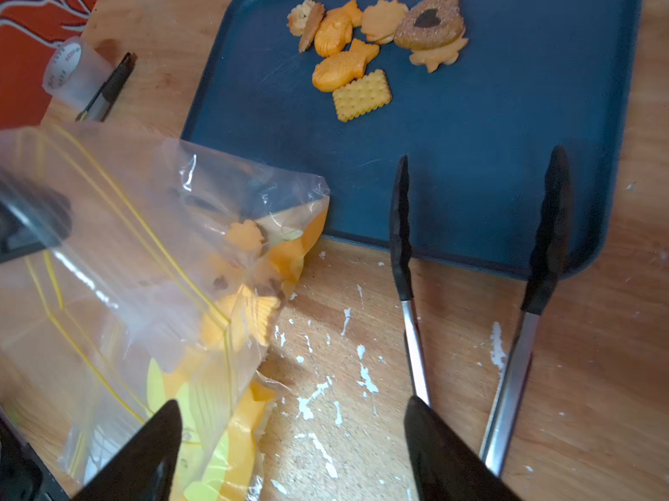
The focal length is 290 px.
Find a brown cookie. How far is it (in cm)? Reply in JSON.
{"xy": [430, 25], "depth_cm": 23.2}
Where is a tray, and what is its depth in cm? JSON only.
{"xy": [533, 89], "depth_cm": 21.7}
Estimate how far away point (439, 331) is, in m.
0.209
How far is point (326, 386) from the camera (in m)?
0.230
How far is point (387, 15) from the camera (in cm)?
26.2
